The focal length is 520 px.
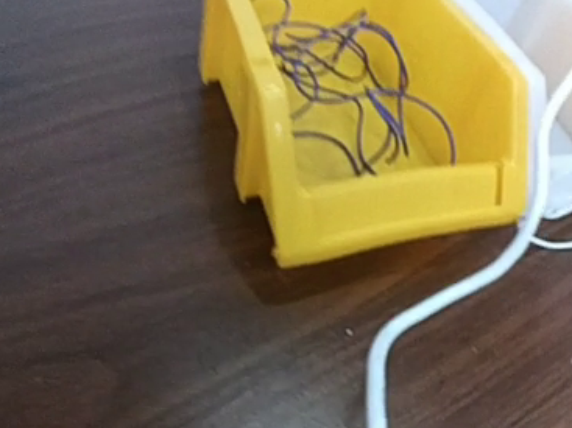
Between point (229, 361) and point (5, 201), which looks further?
point (5, 201)

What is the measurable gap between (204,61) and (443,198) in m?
0.155

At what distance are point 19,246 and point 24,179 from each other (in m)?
0.040

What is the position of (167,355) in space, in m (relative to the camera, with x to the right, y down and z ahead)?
(-0.047, 0.053, 0.194)

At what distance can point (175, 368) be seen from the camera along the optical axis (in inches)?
7.54

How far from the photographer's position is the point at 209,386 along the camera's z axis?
0.189 meters

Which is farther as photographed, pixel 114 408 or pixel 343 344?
pixel 343 344

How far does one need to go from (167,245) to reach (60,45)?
176mm

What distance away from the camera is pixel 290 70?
0.304m

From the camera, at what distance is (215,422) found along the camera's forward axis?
0.180m

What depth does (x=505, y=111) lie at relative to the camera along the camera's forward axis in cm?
21.8

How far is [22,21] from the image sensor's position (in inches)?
12.83

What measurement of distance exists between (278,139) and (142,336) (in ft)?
0.303

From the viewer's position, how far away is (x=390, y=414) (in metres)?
0.189

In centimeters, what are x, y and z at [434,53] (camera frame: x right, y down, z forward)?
(7.5, -8.6, 26.2)

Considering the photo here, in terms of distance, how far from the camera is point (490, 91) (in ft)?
0.739

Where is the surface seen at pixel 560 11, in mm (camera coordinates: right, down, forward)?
(180, -145, 307)

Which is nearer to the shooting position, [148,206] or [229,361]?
[229,361]

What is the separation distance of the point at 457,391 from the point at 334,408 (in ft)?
0.175

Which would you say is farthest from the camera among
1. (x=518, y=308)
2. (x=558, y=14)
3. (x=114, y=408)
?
(x=558, y=14)

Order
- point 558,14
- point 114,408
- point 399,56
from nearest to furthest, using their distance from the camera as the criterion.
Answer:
point 114,408, point 399,56, point 558,14

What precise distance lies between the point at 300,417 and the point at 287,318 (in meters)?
0.042

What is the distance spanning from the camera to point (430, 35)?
0.261 metres
